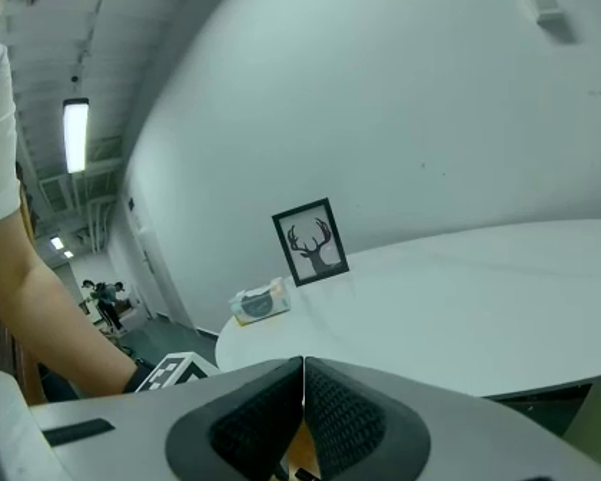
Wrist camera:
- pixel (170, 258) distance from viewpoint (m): 2.04
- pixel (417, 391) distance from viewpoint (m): 0.07
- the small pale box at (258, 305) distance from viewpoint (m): 0.45
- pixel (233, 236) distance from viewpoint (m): 1.26
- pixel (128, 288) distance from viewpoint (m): 4.04
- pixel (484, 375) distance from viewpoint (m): 0.15
